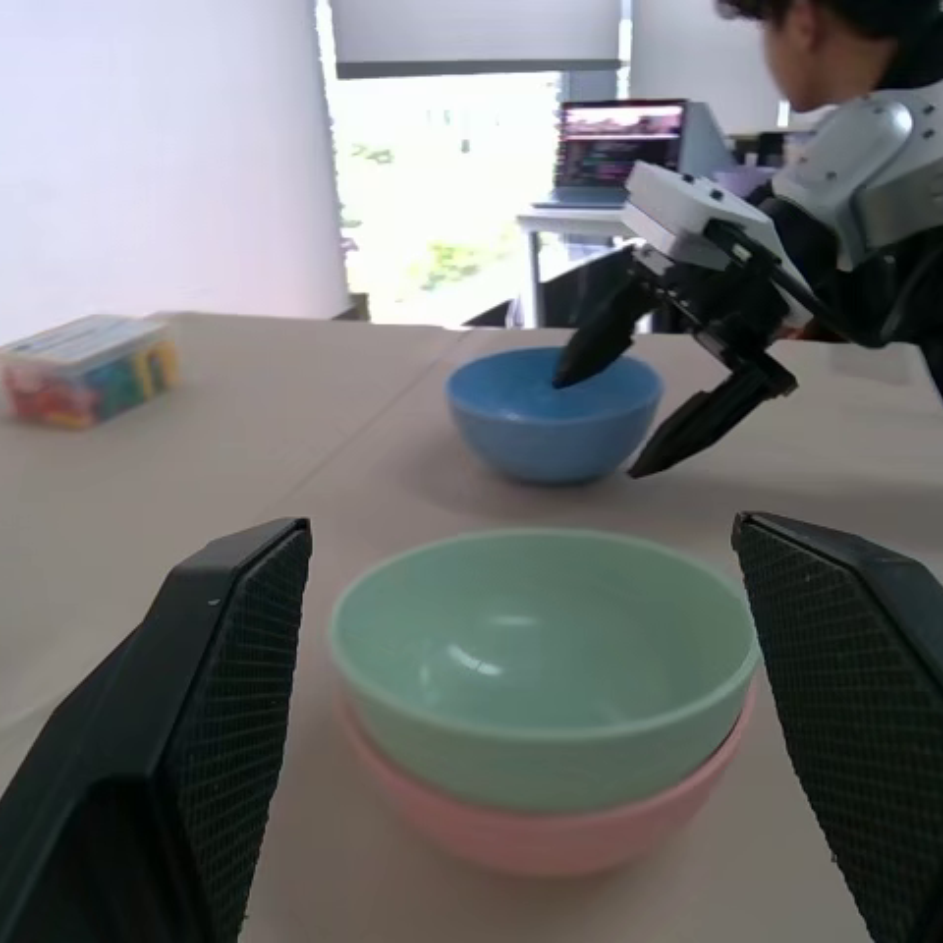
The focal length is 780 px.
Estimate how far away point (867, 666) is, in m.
0.071
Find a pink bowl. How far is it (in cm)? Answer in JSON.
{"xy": [533, 845], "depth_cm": 20.6}
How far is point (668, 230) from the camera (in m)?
0.342
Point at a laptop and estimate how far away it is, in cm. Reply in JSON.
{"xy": [647, 138], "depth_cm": 160.4}
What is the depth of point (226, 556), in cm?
8.4
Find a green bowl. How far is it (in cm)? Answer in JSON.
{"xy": [533, 668], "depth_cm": 30.9}
